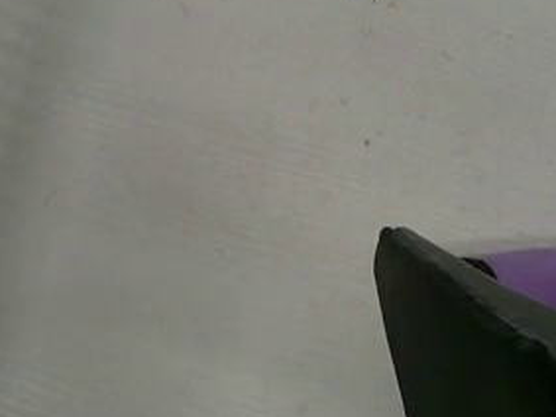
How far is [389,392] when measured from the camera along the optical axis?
0.988 feet

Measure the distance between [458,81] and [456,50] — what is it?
0.51 inches

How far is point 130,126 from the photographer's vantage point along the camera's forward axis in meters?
0.290

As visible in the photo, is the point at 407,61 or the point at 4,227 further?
the point at 407,61

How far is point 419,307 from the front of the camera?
130 millimetres

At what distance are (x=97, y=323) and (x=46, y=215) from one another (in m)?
0.044

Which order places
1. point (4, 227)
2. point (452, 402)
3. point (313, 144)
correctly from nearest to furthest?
1. point (452, 402)
2. point (4, 227)
3. point (313, 144)

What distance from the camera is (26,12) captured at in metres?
0.285

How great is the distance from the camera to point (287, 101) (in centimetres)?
30.1

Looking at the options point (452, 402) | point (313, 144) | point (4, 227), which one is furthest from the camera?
point (313, 144)

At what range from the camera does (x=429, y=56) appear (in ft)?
1.024

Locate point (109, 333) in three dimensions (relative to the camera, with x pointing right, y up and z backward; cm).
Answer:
(-6.3, -4.6, -28.4)

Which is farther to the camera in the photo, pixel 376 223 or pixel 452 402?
pixel 376 223

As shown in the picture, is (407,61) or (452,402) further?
(407,61)

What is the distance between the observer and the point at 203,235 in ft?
0.958

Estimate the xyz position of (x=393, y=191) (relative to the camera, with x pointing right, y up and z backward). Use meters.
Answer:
(0.044, 0.007, -0.306)

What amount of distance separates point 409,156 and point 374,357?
0.078m

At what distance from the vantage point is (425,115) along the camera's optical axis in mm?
310

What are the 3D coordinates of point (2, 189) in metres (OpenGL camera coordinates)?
(-0.103, 0.007, -0.280)

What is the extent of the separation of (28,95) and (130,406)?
12.2cm

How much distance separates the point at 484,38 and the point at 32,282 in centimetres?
20.3

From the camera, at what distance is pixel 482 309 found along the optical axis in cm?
10.8
